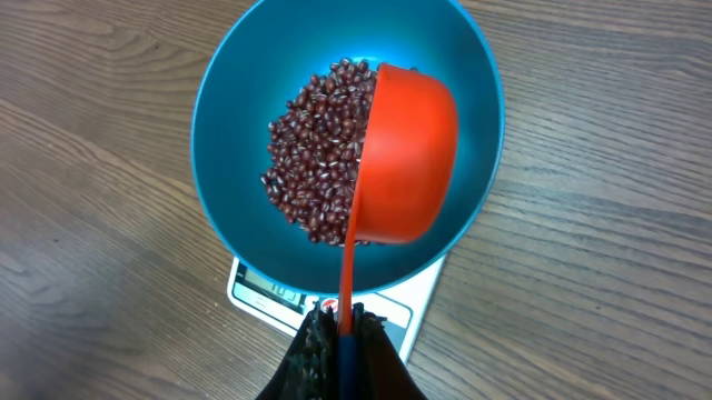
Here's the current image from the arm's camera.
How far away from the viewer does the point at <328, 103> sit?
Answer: 23.5 centimeters.
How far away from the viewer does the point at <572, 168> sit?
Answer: 23.5 centimeters.
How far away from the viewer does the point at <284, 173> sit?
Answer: 23.8 centimeters.
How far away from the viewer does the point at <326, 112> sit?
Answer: 23.2 centimeters.
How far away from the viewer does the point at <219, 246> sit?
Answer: 31.8 centimeters.
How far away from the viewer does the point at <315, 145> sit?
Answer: 23.0 centimeters.
